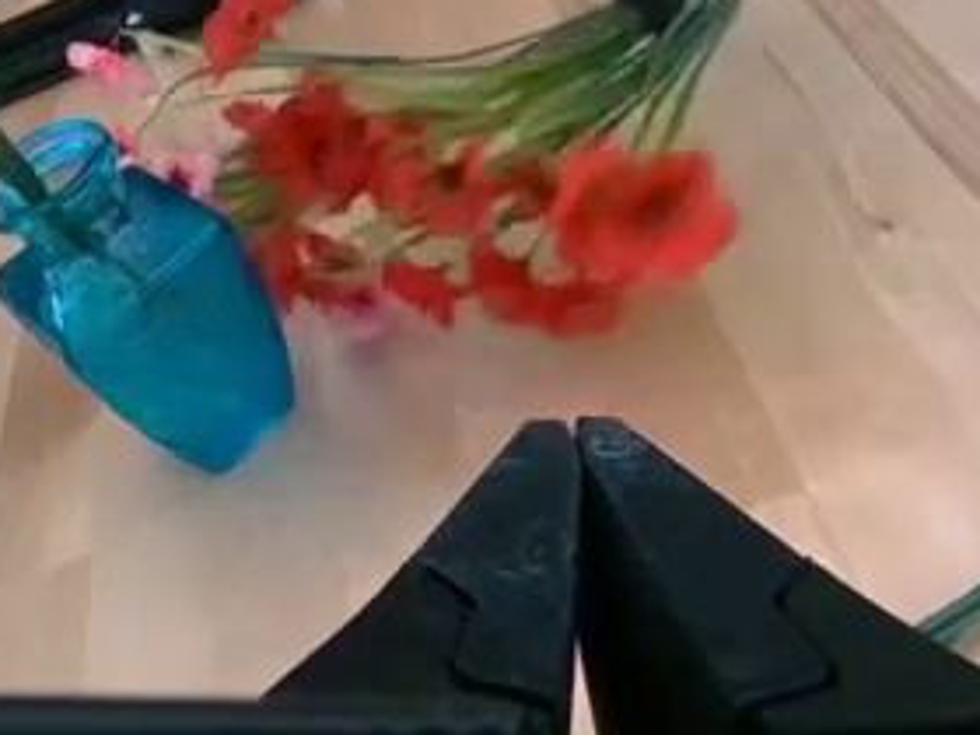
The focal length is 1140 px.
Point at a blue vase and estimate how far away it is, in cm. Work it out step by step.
Location: (127, 281)
Opposite edges: (70, 364), (216, 213)
Size in pixels = sqrt((216 - 70)^2 + (364 - 213)^2) = 210 px
Physical size ≈ 6.6 cm
Depth = focal length * physical size / size in pixels = 1140 * 6.6 / 210 = 35.8 cm
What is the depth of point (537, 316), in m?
0.390
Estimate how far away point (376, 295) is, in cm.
43.0
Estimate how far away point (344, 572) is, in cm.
36.4
